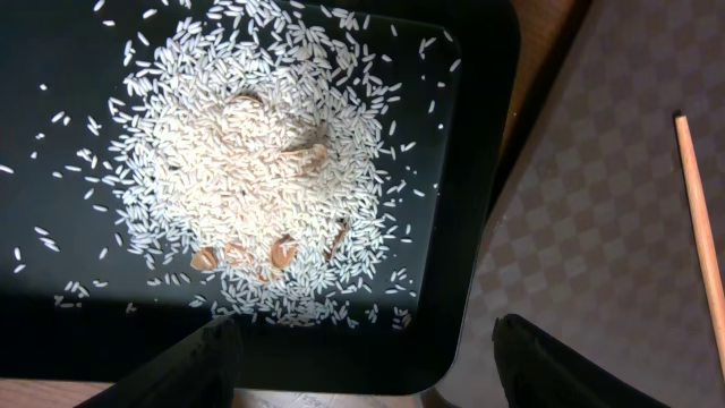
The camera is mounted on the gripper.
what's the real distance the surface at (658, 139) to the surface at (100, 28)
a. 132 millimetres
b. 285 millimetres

b. 285 millimetres

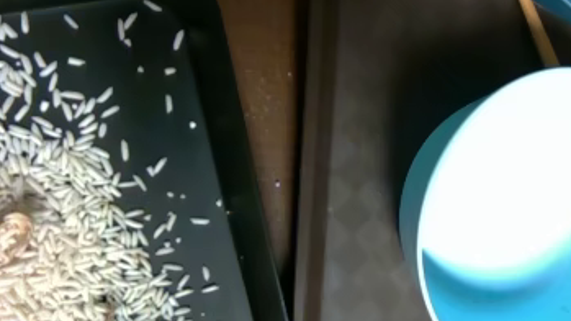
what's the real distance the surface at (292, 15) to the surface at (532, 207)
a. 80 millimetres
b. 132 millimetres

b. 132 millimetres

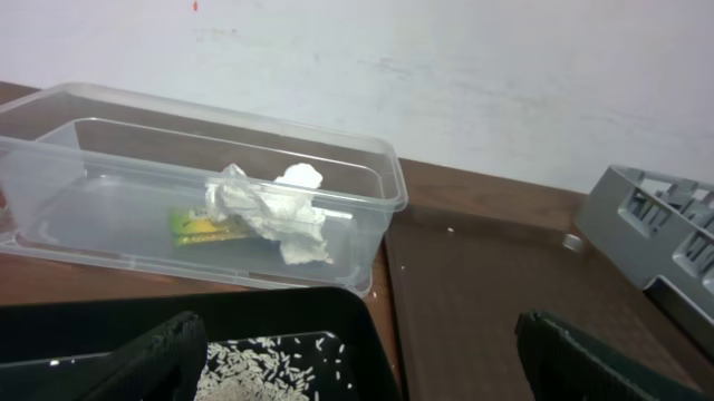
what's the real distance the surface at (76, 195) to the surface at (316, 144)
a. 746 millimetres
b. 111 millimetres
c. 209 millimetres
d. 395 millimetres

c. 209 millimetres

